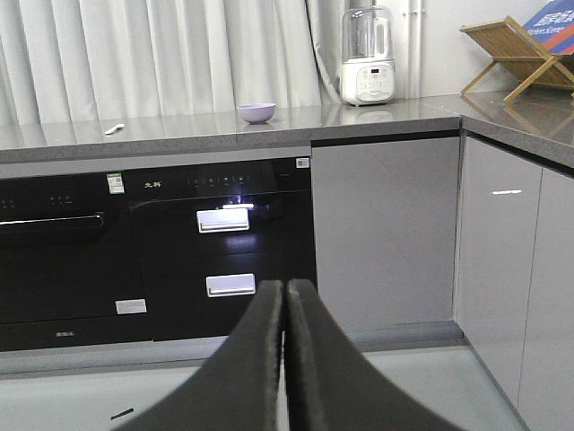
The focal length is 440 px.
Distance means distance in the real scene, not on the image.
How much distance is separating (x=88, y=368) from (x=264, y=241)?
80.8 centimetres

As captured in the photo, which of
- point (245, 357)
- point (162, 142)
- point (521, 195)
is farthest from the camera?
point (162, 142)

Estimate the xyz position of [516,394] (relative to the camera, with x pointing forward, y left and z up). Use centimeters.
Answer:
(114.7, -58.7, -49.4)

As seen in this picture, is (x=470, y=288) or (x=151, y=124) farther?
(x=151, y=124)

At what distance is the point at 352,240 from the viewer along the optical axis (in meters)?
1.482

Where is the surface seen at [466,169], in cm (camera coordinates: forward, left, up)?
(135.5, -54.7, 9.6)

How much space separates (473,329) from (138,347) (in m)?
1.137

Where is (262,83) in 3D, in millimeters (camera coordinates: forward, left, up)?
(1928, 101, 506)

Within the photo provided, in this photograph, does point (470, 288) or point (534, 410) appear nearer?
point (534, 410)

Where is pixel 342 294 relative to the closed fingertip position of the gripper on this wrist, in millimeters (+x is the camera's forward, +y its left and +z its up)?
(1428, -195, -295)

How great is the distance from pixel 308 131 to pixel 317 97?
642mm

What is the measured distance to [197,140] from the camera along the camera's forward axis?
1.350m

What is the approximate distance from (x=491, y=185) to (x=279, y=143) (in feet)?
1.997

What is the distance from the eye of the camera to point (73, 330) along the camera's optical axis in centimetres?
156.4

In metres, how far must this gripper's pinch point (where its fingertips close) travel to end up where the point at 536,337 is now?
1.114

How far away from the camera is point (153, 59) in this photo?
190.0 centimetres

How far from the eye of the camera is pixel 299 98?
195.6cm

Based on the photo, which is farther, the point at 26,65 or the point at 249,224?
the point at 26,65

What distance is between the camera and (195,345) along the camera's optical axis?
1.609 metres

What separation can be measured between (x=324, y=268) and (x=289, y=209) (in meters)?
0.245

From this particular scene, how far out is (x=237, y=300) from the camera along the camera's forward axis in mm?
1547

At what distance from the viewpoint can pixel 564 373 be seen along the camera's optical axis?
0.932 metres

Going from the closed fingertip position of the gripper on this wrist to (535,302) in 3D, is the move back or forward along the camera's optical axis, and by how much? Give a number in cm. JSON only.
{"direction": "forward", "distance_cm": 90.5}

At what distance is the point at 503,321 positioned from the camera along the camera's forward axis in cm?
119.3

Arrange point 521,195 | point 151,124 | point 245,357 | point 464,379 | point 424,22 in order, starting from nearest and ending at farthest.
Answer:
1. point 245,357
2. point 521,195
3. point 464,379
4. point 151,124
5. point 424,22

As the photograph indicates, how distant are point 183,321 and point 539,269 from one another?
1.116 metres

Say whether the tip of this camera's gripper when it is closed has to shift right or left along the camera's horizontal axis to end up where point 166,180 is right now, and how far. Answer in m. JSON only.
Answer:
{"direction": "left", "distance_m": 0.375}
